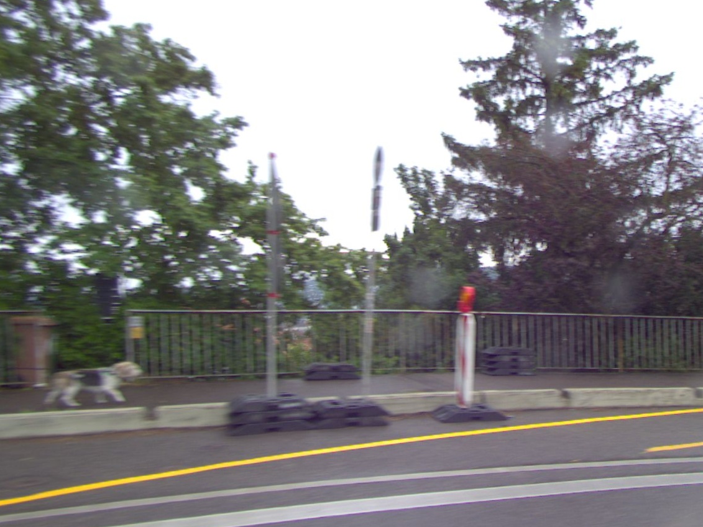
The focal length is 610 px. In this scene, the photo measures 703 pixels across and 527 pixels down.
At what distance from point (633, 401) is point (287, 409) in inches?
177

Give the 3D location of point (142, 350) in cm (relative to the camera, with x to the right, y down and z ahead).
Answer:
(-323, 133, 1000)

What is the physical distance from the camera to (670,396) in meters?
7.55

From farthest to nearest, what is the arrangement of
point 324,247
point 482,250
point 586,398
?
1. point 482,250
2. point 324,247
3. point 586,398

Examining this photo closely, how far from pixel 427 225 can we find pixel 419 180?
1.20 meters

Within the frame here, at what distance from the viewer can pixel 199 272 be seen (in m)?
10.5

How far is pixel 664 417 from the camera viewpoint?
6808 millimetres

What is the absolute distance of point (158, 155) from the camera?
37.8 ft

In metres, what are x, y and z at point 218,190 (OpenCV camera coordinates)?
(-2.05, -1.09, 10.09)

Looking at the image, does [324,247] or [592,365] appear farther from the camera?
[324,247]

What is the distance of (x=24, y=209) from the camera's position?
10.7 meters

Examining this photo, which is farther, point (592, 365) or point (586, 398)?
point (592, 365)

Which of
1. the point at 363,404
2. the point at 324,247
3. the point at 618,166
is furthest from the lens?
the point at 324,247

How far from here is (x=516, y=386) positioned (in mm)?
7869

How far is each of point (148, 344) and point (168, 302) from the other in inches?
31.5

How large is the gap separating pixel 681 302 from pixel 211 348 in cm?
857

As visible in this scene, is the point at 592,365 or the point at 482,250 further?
the point at 482,250

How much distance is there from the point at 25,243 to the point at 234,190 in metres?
3.56

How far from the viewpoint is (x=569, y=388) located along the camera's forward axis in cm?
739

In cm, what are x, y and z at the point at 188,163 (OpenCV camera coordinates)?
(-260, -155, 1053)

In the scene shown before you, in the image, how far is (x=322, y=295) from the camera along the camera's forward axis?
598 inches

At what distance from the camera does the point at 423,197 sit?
16365 mm

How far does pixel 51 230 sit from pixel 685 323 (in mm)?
12394
